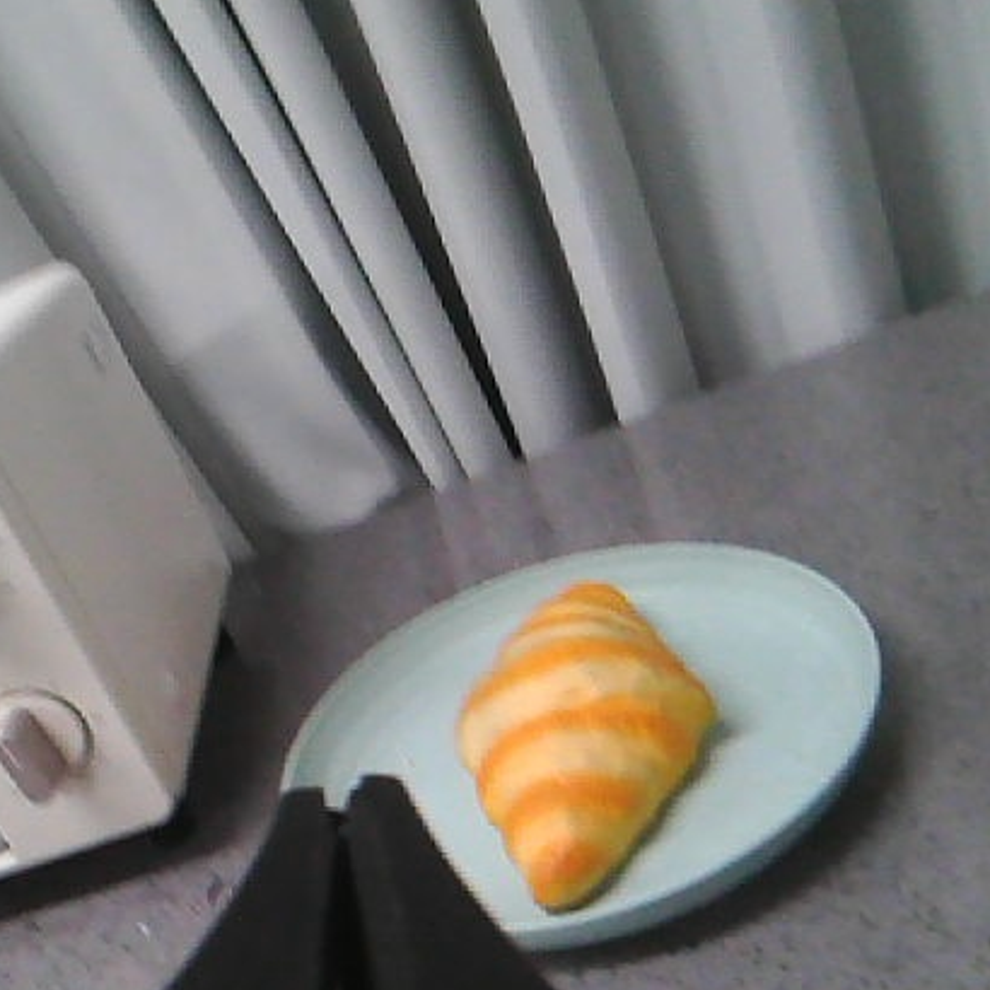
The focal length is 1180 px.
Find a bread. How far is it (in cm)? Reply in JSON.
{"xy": [583, 730], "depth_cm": 36.2}
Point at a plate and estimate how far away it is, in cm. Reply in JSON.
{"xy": [781, 645], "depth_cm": 41.1}
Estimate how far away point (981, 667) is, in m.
0.376
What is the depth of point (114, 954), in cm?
42.1
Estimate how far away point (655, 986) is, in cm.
31.8
